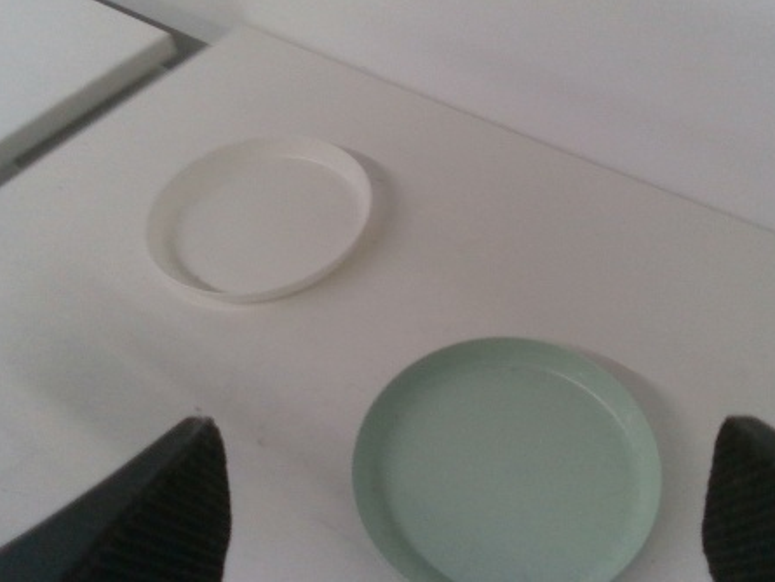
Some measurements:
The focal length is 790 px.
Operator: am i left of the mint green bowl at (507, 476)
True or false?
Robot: True.
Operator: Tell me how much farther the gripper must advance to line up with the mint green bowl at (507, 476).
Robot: 12in.
